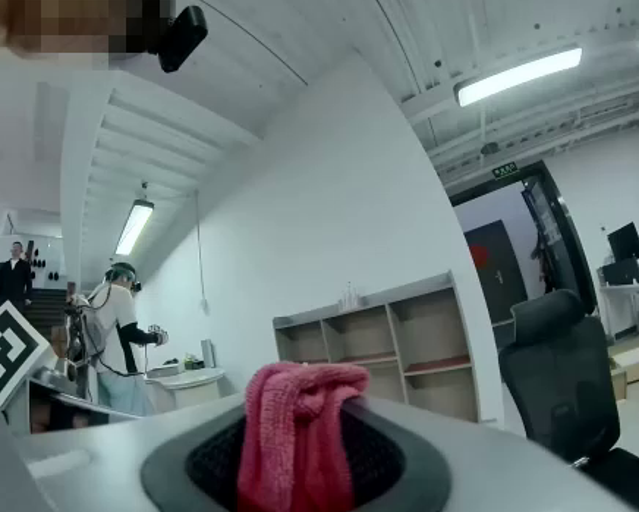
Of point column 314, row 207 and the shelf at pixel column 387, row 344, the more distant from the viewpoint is point column 314, row 207.
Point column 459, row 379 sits 2 ft from the camera.
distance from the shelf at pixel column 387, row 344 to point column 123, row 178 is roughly 9 ft
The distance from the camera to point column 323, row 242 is 4 ft.
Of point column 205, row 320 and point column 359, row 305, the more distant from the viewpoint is point column 205, row 320.
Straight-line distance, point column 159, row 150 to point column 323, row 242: 6 ft.
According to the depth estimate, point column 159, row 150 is 5 ft from the camera.
